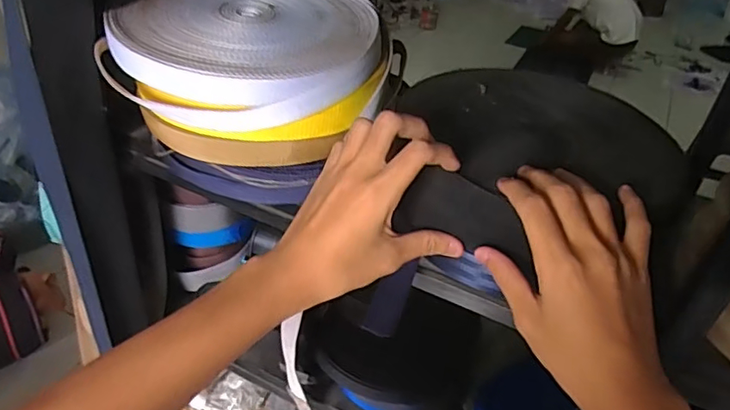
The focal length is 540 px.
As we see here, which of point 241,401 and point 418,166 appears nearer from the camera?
point 418,166

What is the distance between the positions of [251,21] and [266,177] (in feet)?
0.464

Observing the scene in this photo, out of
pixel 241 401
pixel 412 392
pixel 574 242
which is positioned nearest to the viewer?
pixel 574 242

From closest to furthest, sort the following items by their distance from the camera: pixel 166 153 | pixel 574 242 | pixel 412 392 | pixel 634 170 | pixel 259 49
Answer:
1. pixel 574 242
2. pixel 634 170
3. pixel 259 49
4. pixel 166 153
5. pixel 412 392

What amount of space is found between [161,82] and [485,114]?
26.6cm

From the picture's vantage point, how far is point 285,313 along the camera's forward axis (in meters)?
0.334

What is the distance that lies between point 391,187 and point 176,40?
0.234m

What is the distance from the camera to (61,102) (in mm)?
475

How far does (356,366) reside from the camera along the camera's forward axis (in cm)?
59.3

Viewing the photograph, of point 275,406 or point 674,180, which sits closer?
point 674,180

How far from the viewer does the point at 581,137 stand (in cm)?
43.3

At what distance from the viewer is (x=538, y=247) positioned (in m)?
0.317

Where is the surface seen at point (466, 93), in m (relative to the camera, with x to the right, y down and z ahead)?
(0.089, -0.098, 0.477)

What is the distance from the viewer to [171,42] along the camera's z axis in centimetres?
43.9

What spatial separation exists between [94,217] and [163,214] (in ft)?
0.430

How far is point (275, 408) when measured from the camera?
2.608ft

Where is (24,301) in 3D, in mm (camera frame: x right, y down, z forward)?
(-1059, 298, 1691)

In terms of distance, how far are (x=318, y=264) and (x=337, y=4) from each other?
305mm

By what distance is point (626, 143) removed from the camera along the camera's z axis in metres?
0.427

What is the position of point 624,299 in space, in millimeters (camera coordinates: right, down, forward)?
(147, 53, 307)

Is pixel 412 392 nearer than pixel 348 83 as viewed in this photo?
No

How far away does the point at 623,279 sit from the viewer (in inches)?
12.28

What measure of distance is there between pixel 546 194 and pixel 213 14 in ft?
1.095
